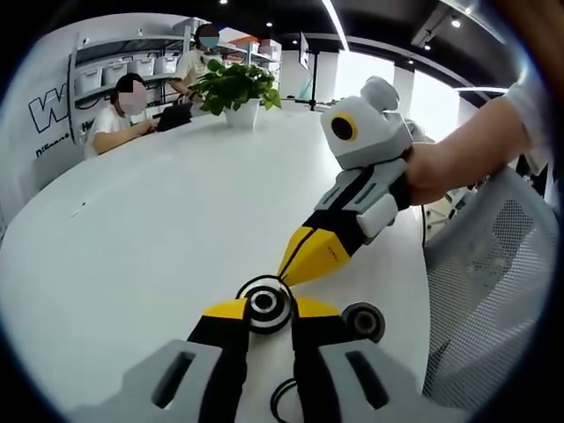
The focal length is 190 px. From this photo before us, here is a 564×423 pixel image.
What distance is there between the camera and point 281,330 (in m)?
0.128

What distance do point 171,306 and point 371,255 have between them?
21.9 centimetres

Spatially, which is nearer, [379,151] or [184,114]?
[379,151]

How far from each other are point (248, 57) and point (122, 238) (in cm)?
361.1

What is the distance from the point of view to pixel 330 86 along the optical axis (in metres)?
3.875

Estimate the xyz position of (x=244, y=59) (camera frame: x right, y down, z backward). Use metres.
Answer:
(-0.626, -2.854, -2.518)

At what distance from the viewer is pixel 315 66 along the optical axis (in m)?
1.469

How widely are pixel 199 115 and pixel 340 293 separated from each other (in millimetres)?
1385

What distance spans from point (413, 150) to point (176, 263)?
0.267 m

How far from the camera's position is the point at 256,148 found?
47.4cm

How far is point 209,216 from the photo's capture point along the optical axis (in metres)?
0.240

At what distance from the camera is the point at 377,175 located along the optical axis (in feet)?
0.446

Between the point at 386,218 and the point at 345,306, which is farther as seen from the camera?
the point at 345,306

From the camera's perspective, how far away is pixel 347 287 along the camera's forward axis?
0.163 meters

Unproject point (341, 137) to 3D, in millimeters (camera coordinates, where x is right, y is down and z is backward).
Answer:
(58, -71, -156)

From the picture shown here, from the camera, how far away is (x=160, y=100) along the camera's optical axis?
6.111ft

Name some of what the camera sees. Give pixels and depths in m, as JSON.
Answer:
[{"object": "wheel", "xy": [265, 299], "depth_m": 0.125}]

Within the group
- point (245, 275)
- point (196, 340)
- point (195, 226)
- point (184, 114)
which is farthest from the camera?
point (184, 114)
